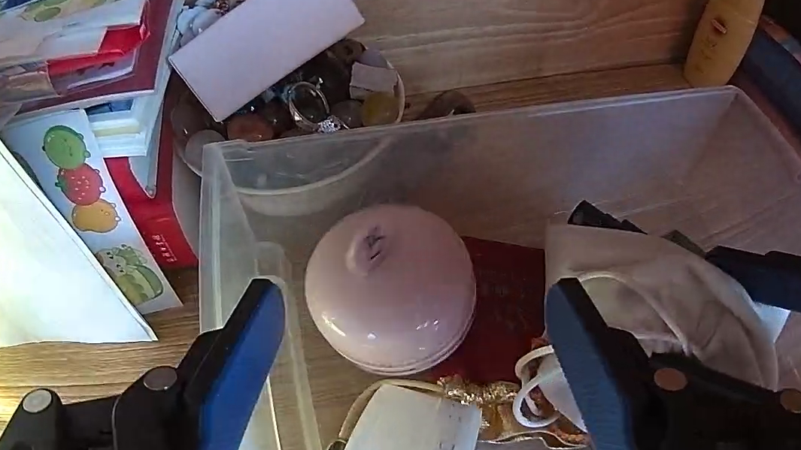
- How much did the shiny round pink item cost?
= The photo can't tell me what it cost.
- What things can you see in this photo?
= I can see a clear bin holding a round pink container and some pale cloth, plus a bowl of stones, books, a cartoon fruit card, a yellow bottle and the gripper's two jaws.
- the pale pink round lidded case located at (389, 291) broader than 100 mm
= No
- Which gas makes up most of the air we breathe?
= Nitrogen.
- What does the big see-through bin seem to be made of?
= It seems to be made of clear plastic.
